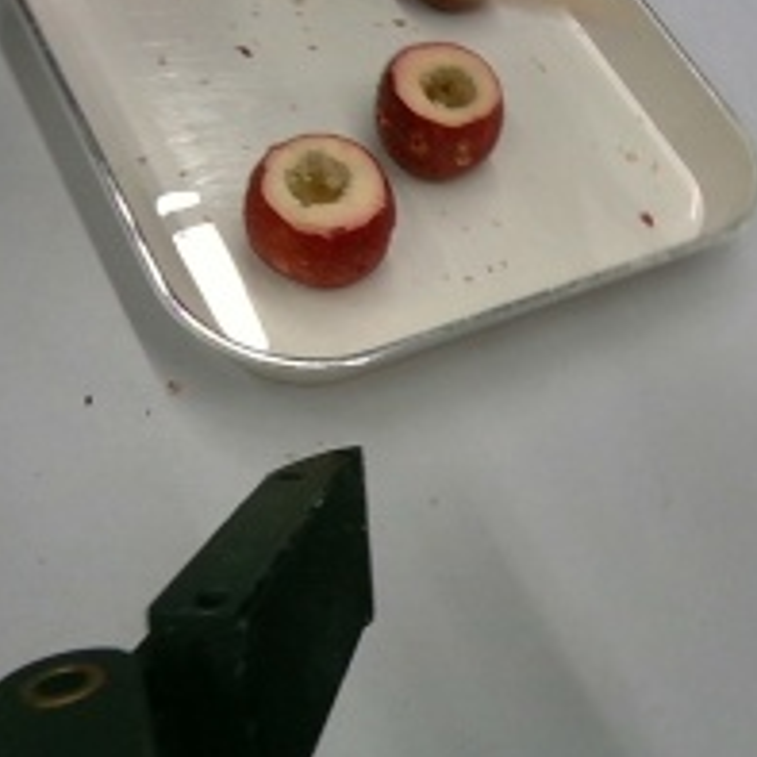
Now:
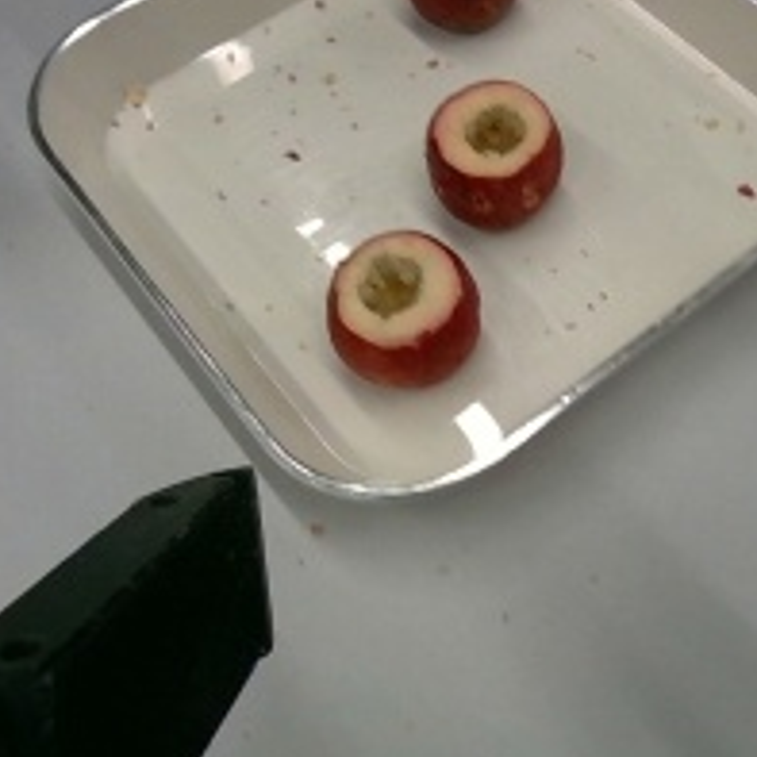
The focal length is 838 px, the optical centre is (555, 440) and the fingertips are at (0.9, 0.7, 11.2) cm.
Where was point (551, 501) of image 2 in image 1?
[409, 422]
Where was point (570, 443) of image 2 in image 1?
[440, 378]
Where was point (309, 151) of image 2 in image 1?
[261, 53]
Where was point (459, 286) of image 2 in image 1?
[382, 200]
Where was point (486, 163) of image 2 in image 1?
[433, 109]
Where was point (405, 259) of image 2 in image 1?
[337, 162]
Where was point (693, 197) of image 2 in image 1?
[602, 209]
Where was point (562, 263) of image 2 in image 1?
[475, 225]
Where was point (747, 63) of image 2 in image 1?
[671, 118]
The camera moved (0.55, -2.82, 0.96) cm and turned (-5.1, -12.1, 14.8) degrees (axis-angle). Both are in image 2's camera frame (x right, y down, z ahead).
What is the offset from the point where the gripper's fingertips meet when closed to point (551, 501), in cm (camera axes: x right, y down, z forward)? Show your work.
In image 1: (409, 422)
Lens distortion: small
Without the rotation = (409, 422) rotated by (5.1, 12.1, -14.8) degrees = (576, 363)
Parallax in y = 363 − 501 = -138 px
Pixels from centre = 363 − 440 = -77 px
Depth = (focal length × move down − pixels from centre × move ahead) ÷ parallax = (838 × (-2.82) − (-77) × 0.96) ÷ (-138) = (-2363.16 − (-73.92)) ÷ (-138) = -2289.24 ÷ (-138) = 16.6 cm
Right of the camera = (x − centre x) × depth ÷ focal length = (551 − 555) × 16.6 ÷ 838 = -0.1 cm
Down from the camera = (y − centre y) × depth ÷ focal length = (501 − 440) × 16.6 ÷ 838 = 1.2 cm
From the fingertips = (right, down, depth) − fingertips = (-0.1, 1.2, 16.6) − (0.9, 0.7, 11.2) = (-1.0, 0.5, 5.4) cm
Between the fingers? no
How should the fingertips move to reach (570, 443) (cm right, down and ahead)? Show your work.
In image 1: (440, 378)
Lens distortion: small
Without the rotation = (440, 378) rotated by (5.1, 12.1, -14.8) degrees = (594, 313)
Parallax in y = 313 − 443 = -130 px
Pixels from centre = 313 − 440 = -127 px
Depth = (focal length × move down − pixels from centre × move ahead) ÷ parallax = (838 × (-2.82) − (-127) × 0.96) ÷ (-130) = (-2363.16 − (-121.92)) ÷ (-130) = -2241.24 ÷ (-130) = 17.2 cm
Right of the camera = (x − centre x) × depth ÷ focal length = (570 − 555) × 17.2 ÷ 838 = 0.3 cm
Down from the camera = (y − centre y) × depth ÷ focal length = (443 − 440) × 17.2 ÷ 838 = 0.1 cm
From the fingertips = (right, down, depth) − fingertips = (0.3, 0.1, 17.2) − (0.9, 0.7, 11.2) = (-0.6, -0.6, 6.0) cm
Between the fingers? no
